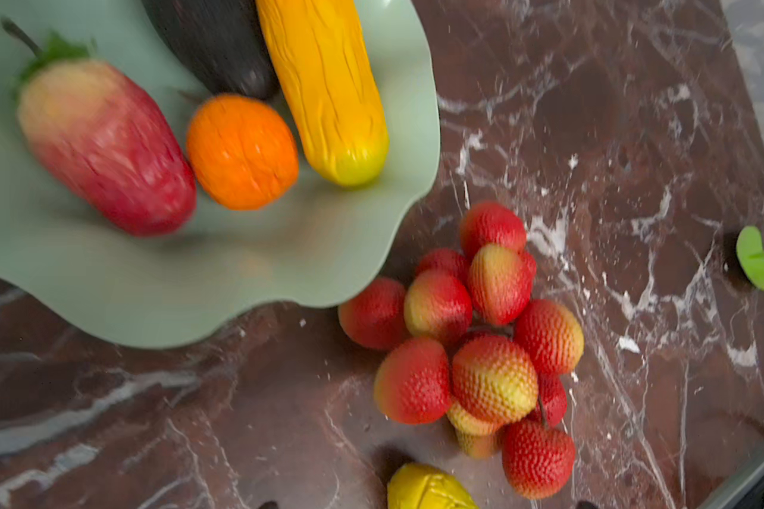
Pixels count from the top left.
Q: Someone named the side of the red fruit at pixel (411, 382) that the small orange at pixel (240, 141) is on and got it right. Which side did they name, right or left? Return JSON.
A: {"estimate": "left"}
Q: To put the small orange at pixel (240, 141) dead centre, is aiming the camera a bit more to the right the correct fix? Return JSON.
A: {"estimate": "no"}
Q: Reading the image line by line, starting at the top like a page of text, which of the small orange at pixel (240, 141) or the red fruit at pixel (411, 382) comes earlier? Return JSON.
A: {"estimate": "the small orange"}
